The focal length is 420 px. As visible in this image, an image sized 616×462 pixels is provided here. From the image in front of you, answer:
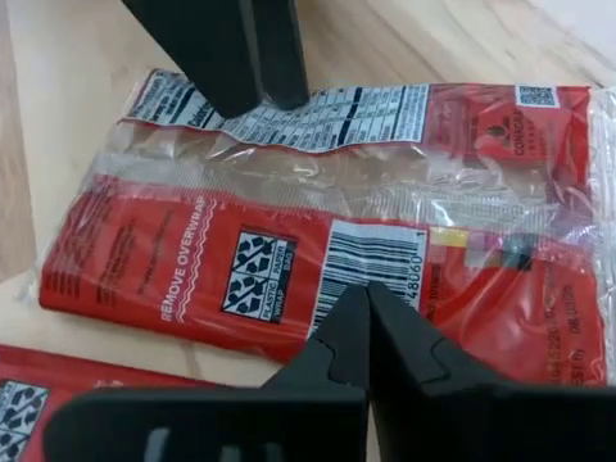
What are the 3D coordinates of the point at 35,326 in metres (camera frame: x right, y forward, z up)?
(-0.077, 0.119, -0.027)

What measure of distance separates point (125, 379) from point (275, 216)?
58mm

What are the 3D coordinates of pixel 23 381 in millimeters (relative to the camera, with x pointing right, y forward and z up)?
(-75, 110, -40)

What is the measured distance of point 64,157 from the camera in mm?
148

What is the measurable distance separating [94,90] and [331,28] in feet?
0.307

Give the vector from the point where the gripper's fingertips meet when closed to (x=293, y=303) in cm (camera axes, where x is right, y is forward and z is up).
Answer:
(-1.7, 0.1, 0.0)

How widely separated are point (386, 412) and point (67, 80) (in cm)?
16.8

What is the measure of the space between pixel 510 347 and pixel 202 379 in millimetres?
79

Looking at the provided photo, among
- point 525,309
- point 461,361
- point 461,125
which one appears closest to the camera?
point 461,361

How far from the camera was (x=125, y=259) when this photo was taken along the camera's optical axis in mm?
118

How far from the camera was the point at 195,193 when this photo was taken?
0.415ft

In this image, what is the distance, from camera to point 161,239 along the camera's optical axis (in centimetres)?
12.0

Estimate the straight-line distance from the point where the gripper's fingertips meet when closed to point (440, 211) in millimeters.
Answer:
34

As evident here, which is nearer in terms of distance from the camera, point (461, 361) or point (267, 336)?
point (461, 361)

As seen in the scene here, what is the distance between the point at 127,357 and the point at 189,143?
68 mm

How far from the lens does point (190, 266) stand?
4.56 inches

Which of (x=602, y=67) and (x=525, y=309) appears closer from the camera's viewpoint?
(x=525, y=309)

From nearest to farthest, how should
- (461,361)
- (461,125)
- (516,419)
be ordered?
(516,419) < (461,361) < (461,125)

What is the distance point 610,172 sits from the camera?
115 millimetres

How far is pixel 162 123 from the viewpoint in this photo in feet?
0.462

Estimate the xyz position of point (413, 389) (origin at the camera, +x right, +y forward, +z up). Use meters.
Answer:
(0.016, 0.061, -0.024)

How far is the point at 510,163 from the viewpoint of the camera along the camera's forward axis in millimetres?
118

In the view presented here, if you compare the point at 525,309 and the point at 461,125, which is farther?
the point at 461,125

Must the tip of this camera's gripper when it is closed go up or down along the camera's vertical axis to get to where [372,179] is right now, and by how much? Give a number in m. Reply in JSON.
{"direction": "up", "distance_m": 0.034}

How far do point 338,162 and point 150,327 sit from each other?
0.070m

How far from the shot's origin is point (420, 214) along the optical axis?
114 millimetres

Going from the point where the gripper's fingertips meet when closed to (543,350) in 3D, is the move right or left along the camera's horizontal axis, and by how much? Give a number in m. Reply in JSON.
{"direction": "right", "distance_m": 0.045}
